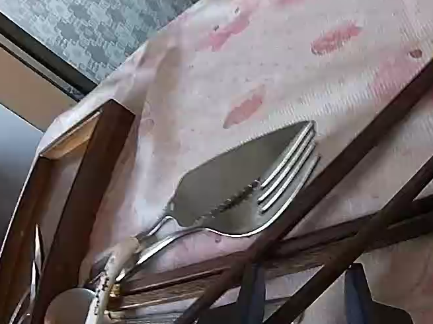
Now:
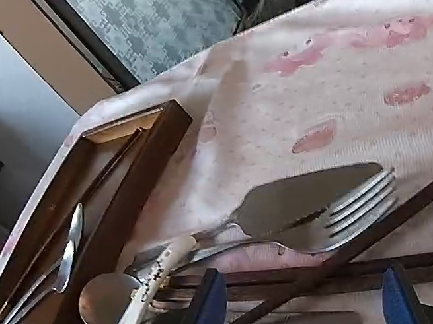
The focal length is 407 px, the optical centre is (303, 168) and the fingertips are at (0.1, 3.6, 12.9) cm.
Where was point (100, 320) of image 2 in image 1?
out of view
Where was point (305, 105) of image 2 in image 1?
[235, 75]
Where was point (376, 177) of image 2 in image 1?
[298, 138]
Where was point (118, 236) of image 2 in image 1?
[76, 250]
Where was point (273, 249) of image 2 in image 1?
[209, 237]
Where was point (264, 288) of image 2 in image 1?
[201, 282]
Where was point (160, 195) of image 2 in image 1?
[110, 200]
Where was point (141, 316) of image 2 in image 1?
out of view
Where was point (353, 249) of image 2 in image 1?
[283, 223]
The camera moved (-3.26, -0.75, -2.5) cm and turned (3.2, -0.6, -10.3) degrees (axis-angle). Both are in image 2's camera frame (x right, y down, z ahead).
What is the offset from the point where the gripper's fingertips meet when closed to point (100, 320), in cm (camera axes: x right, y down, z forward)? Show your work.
Match in image 1: out of view, so can't triangulate
Depth by eye ≈ 22.2 cm
Right of the camera ≈ -12.9 cm
Down from the camera ≈ 9.6 cm
From the fingertips = (right, down, depth) - fingertips = (-12.9, 9.6, 22.2) - (0.1, 3.6, 12.9) = (-13.0, 6.0, 9.3) cm
Between the fingers? no
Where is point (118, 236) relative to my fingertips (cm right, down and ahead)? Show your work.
Match in image 1: (76, 250)
Lens distortion: too large to triangulate
Depth by eye ≈ 27.8 cm
Right of the camera ≈ -13.8 cm
Down from the camera ≈ 5.0 cm
From the fingertips = (right, down, depth) - fingertips = (-13.8, 5.0, 27.8) - (0.1, 3.6, 12.9) = (-13.9, 1.4, 14.9) cm
Between the fingers? no
